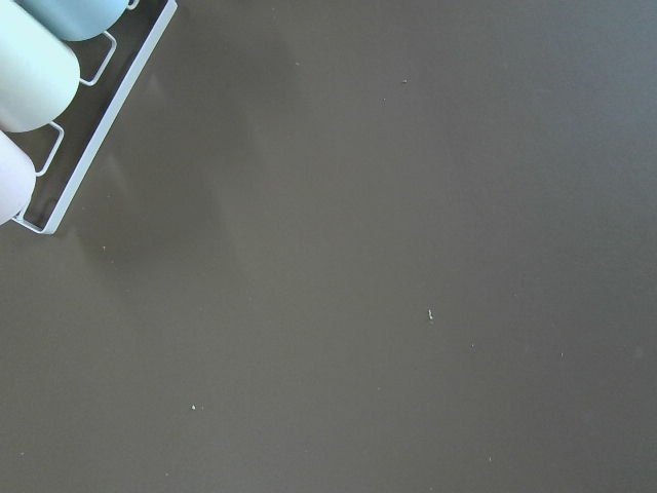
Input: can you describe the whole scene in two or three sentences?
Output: most of the view is a plain, dark grey-brown surface with a few tiny pale specks scattered on it. in the top left corner, a white rack with wire loops is partly in view, holding three smooth rounded things in light blue, pale green and a whitish lavender. the rest of the surface is clear.
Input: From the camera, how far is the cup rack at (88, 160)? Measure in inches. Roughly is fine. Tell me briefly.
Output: Roughly 16 inches from the viewpoint.
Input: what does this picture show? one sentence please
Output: a mostly empty dark grey-brown surface with part of a white rack holding pastel, rounded cup-like things in the top left corner.
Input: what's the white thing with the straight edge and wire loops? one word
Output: rack
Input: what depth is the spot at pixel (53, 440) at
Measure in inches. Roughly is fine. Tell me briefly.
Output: 16 inches.
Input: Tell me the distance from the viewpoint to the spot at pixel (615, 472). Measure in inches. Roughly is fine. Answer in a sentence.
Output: It's 15 inches away.
